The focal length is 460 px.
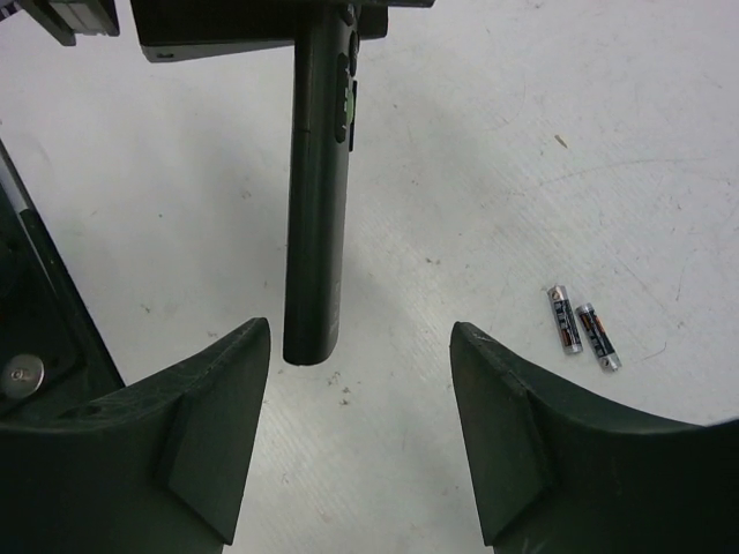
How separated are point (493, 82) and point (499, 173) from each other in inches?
3.06

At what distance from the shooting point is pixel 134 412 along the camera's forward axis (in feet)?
0.241

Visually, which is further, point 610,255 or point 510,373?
point 610,255

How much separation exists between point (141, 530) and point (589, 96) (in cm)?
37.3

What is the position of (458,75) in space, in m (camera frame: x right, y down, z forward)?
(0.071, -0.154, 0.348)

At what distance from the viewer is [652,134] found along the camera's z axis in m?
0.321

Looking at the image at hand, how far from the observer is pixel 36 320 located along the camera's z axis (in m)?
0.312

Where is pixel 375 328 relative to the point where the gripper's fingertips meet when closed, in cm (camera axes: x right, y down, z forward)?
(0.9, 1.6, 14.8)

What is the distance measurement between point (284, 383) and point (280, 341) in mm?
28

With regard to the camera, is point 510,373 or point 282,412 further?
point 282,412

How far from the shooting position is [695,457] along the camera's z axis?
4.6 centimetres

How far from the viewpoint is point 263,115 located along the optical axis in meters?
0.352

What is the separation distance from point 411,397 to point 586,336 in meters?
0.117

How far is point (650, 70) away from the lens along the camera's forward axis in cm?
33.6

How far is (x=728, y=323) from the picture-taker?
0.281 metres

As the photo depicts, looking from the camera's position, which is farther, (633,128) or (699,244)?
(633,128)

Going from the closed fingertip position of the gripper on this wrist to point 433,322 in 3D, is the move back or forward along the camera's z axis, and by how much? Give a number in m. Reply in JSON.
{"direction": "forward", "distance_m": 0.146}

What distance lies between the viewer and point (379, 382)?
0.288m

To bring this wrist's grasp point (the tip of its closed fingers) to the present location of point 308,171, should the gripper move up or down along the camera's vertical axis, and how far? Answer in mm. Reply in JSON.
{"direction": "up", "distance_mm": 45}

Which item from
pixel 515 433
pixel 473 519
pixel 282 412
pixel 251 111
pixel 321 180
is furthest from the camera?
pixel 251 111

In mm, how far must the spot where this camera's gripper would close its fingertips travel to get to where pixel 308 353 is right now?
30

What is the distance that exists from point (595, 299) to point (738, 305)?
0.088 metres

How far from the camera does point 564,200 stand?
1.026ft

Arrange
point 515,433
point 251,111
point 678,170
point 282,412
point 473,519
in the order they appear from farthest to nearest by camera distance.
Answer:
point 251,111 → point 678,170 → point 282,412 → point 473,519 → point 515,433

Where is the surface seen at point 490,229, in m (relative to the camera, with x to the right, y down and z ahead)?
(0.084, -0.032, 0.311)

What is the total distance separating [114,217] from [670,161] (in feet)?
1.323

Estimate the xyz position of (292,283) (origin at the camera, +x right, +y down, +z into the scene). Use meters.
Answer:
(-0.019, 0.002, 0.119)
